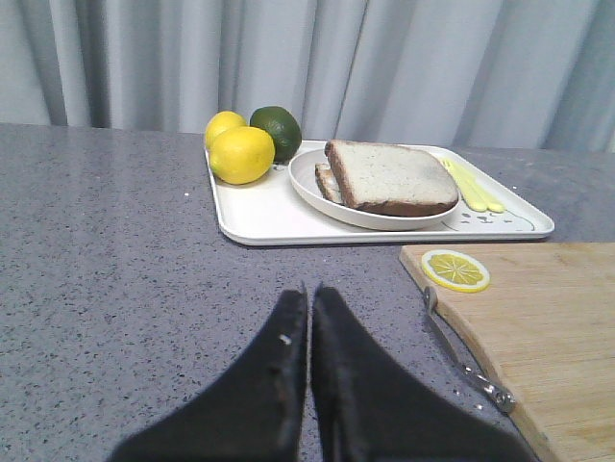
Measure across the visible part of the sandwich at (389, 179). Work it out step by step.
Physical size ≈ 15.7 cm
Opposite edges: (316, 173), (455, 185)
Size in the image = √((455 - 316)² + (185 - 173)²) = 140 px
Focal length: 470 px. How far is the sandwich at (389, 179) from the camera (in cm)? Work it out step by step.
Distance = focal length × physical size / size in the image = 470 × 15.7 / 140 = 52.7 cm
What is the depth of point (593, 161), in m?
0.810
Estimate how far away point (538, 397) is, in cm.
29.5
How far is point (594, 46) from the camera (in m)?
0.841
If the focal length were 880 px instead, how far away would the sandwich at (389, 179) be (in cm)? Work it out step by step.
Distance = focal length × physical size / size in the image = 880 × 15.7 / 140 = 98.7 cm
